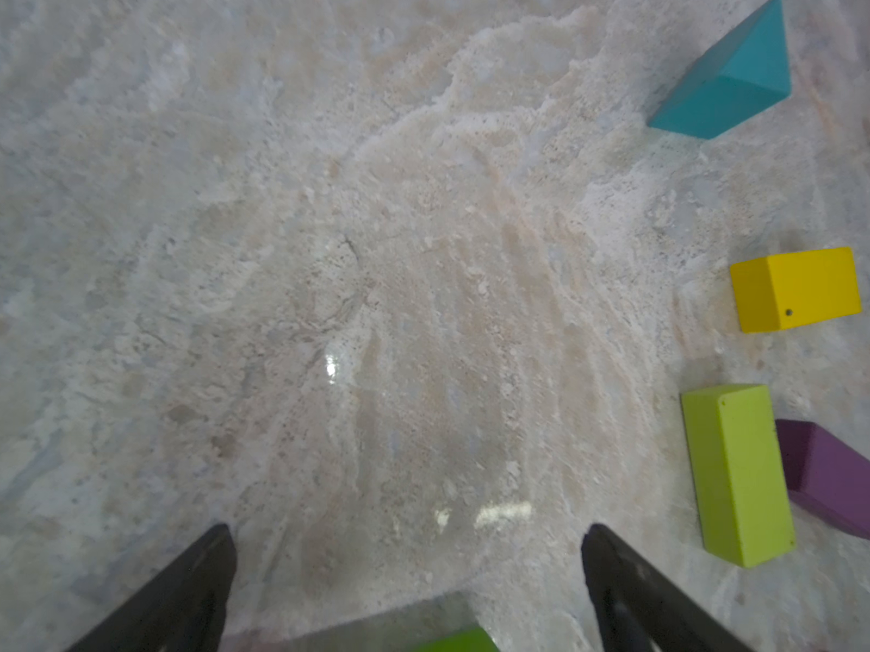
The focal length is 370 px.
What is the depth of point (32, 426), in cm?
8.9
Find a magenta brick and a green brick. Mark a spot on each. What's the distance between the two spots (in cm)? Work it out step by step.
Magenta brick: pixel (840, 487), depth ~ 15.4 cm
Green brick: pixel (728, 415), depth ~ 13.8 cm
Difference in the image plane ~ 7.0 cm
Depth difference = 15.4 - 13.8 = 1.6 cm
Distance = sqrt(difference in the image plane**2 + depth difference**2) = sqrt(7.0**2 + 1.6**2) = 7.2 cm
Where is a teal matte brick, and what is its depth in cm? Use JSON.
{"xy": [735, 82], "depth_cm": 13.7}
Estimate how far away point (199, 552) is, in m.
0.08
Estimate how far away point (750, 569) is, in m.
0.15
